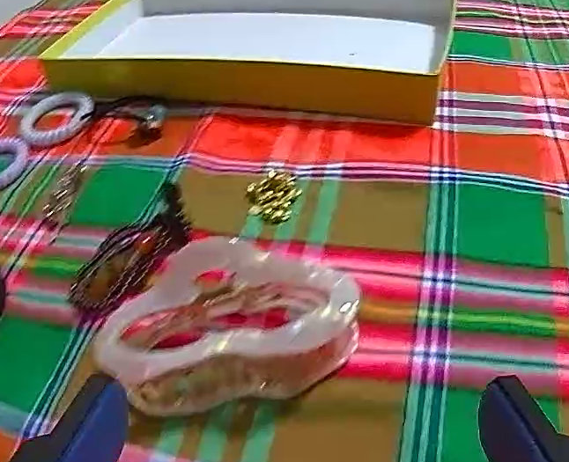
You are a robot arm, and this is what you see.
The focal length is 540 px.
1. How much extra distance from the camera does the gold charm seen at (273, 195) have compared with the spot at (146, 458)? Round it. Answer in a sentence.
In this image, the gold charm seen at (273, 195) is behind the spot at (146, 458) by roughly 9 centimeters.
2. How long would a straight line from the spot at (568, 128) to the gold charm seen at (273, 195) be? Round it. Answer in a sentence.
distance from the spot at (568, 128) to the gold charm seen at (273, 195) is roughly 17 centimeters
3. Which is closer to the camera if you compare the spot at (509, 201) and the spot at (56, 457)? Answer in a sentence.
Checking the spot at (509, 201) against the spot at (56, 457), the one with less depth is the spot at (56, 457).
